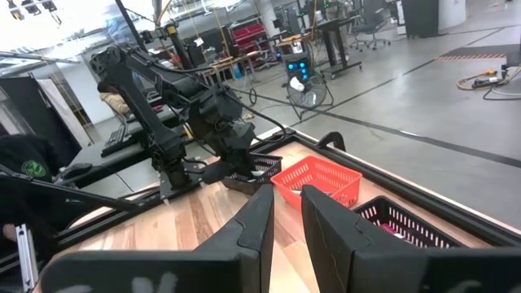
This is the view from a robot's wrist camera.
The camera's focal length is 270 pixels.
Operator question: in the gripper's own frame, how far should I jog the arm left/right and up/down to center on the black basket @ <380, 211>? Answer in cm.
Right 17.0 cm; down 17.4 cm.

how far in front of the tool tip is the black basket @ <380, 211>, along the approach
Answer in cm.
About 24.4 cm.

